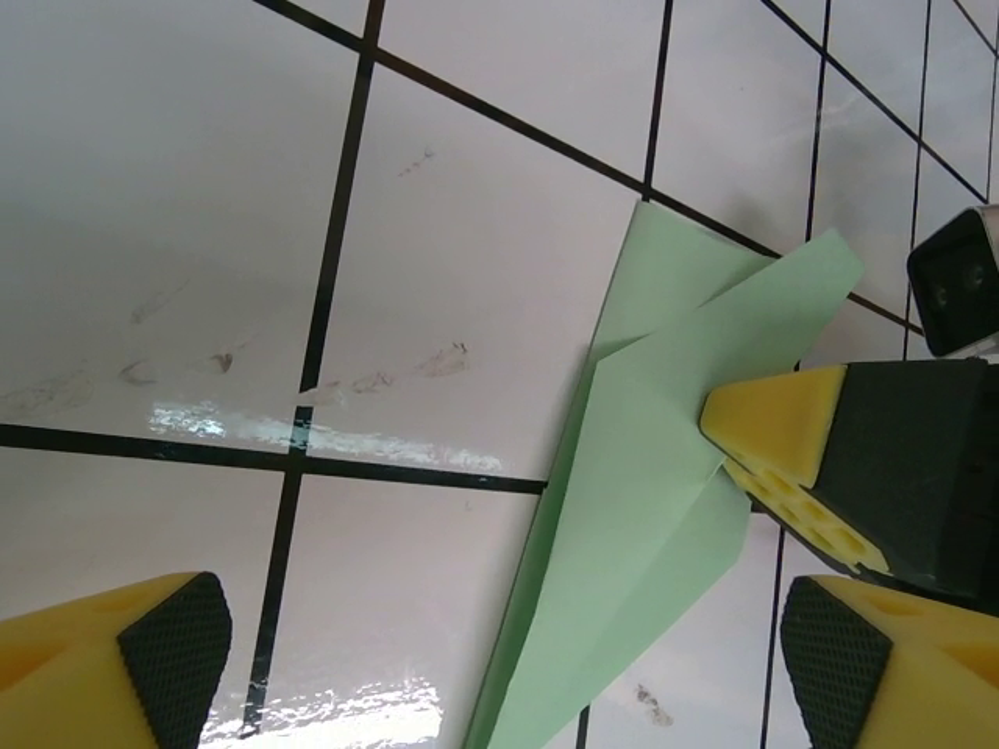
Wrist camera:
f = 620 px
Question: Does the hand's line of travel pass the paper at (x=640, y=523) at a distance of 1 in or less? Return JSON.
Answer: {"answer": false}

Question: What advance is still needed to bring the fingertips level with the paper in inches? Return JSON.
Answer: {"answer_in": 3.5}

